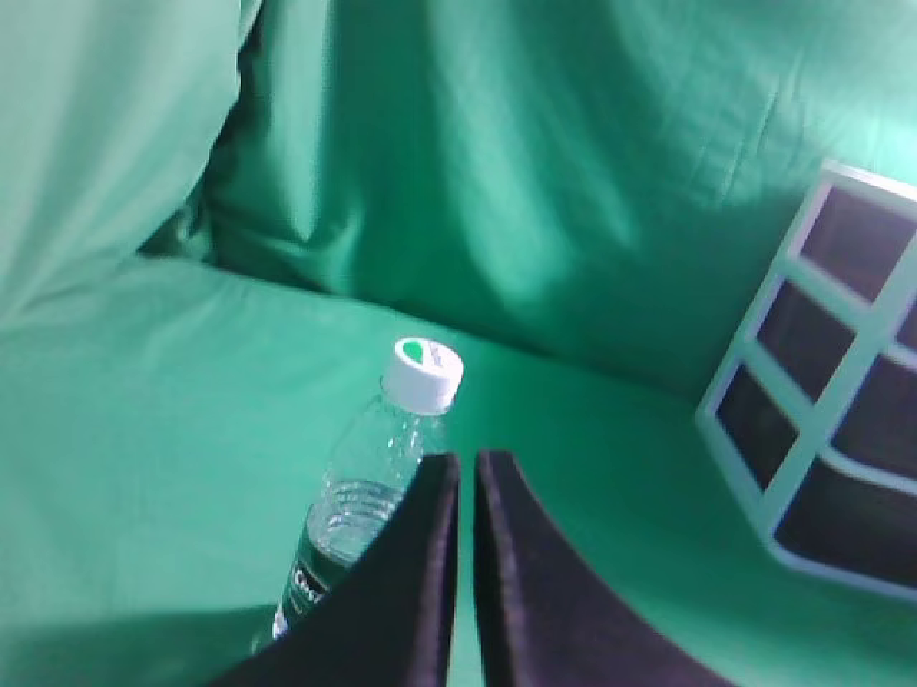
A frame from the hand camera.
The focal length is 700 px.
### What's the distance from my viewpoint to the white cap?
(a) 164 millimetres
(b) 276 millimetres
(b)

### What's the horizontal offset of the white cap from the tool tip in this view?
left by 17 millimetres

